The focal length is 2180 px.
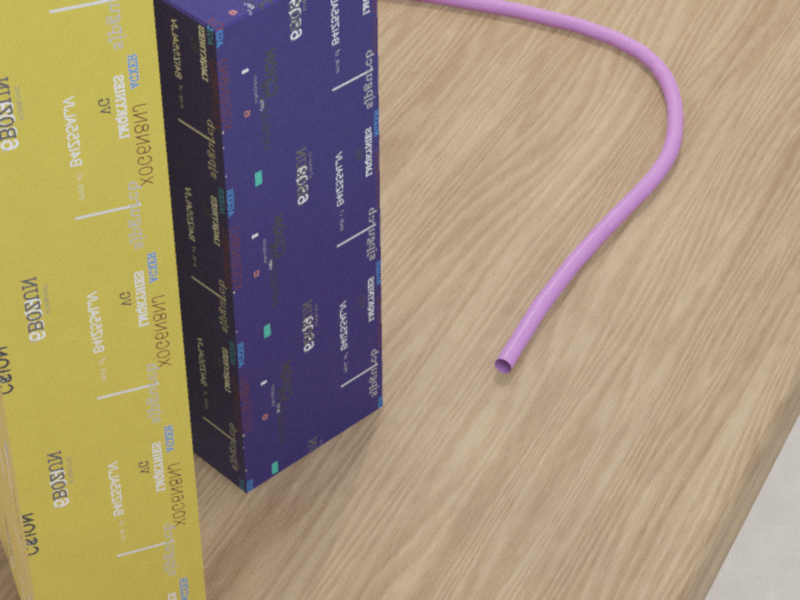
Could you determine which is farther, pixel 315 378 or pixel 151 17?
pixel 315 378

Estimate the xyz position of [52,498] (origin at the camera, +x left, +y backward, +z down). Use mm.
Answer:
(106, -664, 60)

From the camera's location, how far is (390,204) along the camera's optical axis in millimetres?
915

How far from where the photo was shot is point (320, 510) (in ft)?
2.543

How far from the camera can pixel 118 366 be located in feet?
2.105

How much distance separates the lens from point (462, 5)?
3.379ft

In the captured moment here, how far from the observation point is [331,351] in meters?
0.777

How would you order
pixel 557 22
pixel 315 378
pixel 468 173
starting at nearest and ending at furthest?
1. pixel 315 378
2. pixel 468 173
3. pixel 557 22

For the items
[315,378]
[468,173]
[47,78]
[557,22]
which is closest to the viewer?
[47,78]

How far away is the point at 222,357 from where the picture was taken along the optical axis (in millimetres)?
748

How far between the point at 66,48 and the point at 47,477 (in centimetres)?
14.9

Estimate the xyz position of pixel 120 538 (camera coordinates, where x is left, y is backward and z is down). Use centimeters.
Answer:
(8.8, -68.4, 7.5)

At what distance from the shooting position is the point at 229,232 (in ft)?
2.318

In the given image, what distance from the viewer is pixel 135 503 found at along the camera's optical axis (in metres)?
0.678

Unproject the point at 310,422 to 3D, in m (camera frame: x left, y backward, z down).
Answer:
(0.032, -0.788, 0.044)

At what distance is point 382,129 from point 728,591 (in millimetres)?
897

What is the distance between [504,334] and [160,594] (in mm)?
203

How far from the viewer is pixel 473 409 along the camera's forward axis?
0.816 meters

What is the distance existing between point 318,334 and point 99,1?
22.6 centimetres

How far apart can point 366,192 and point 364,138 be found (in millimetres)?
23

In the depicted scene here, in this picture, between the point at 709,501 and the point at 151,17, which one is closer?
the point at 151,17

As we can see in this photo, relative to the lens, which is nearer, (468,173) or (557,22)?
(468,173)

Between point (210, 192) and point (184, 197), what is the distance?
0.017m
